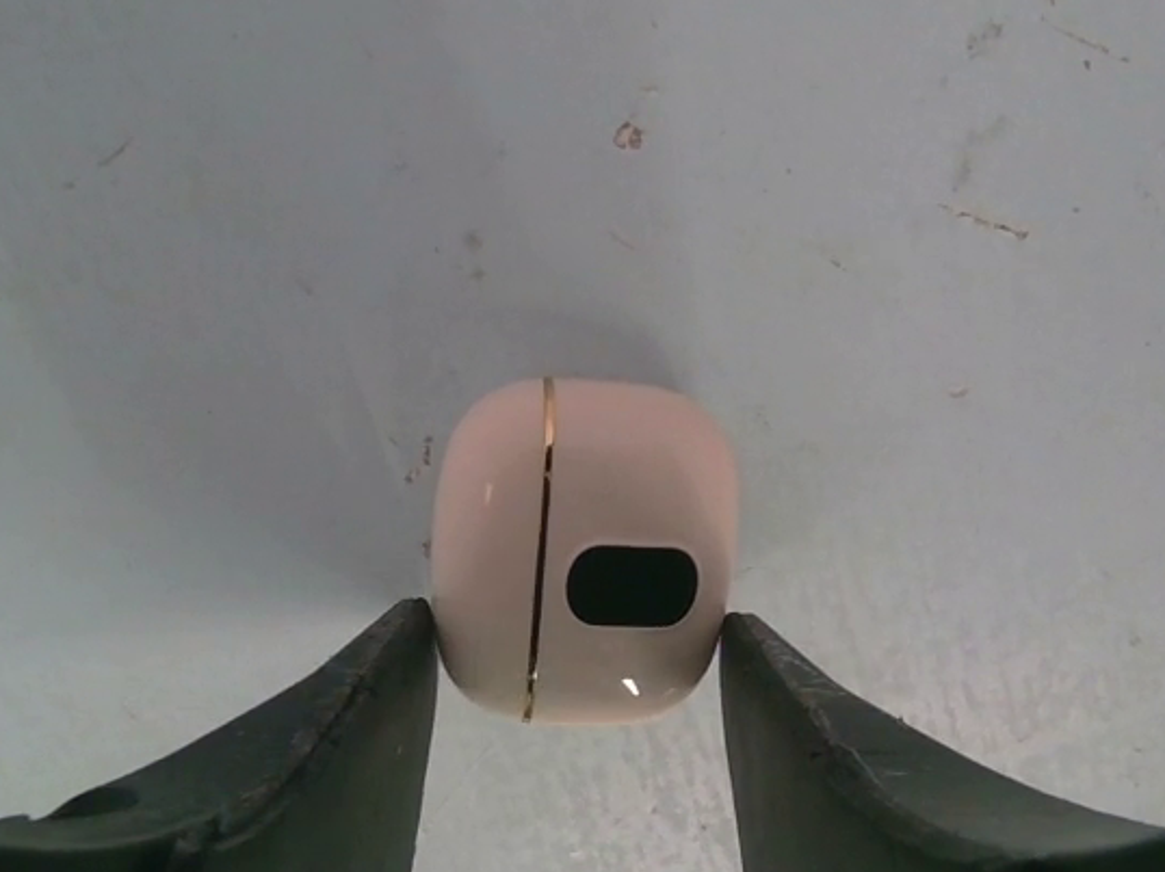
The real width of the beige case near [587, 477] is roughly 4.4 cm.
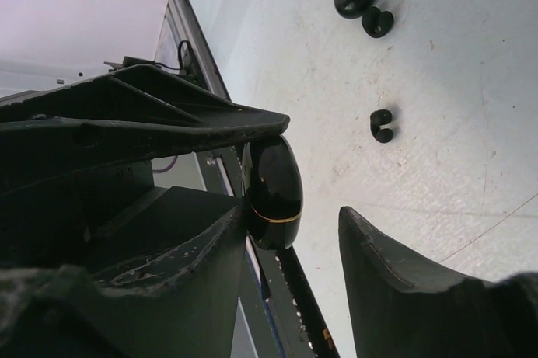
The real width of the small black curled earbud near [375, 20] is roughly 2.6 cm.
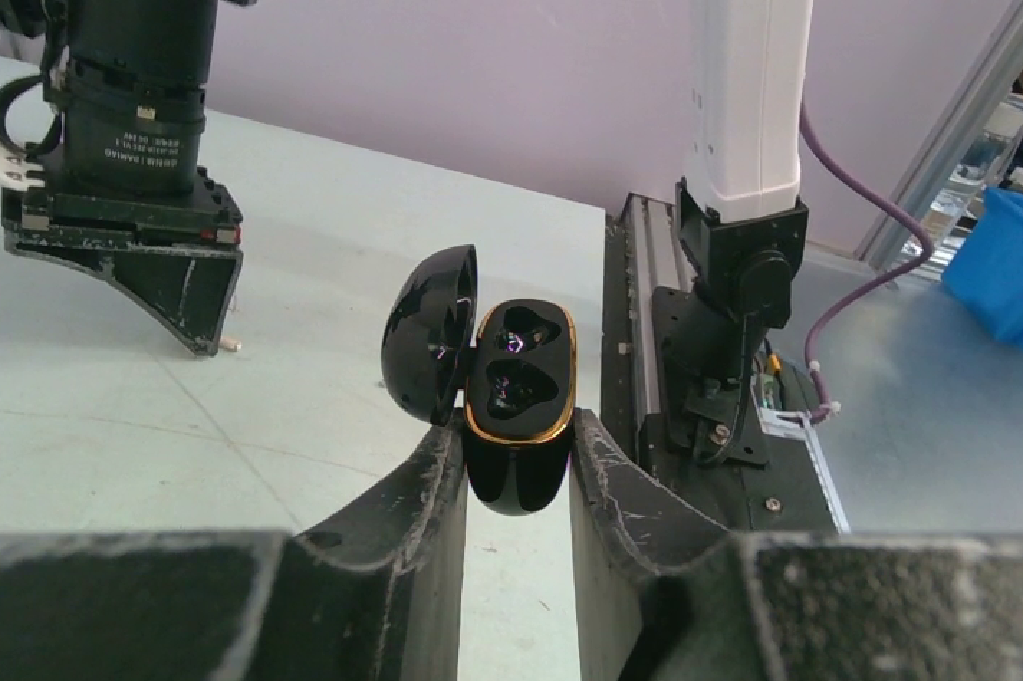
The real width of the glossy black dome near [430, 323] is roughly 1.7 cm.
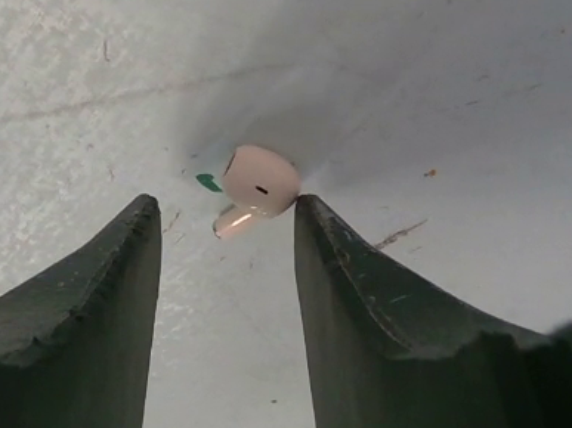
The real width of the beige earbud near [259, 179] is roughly 1.6 cm.
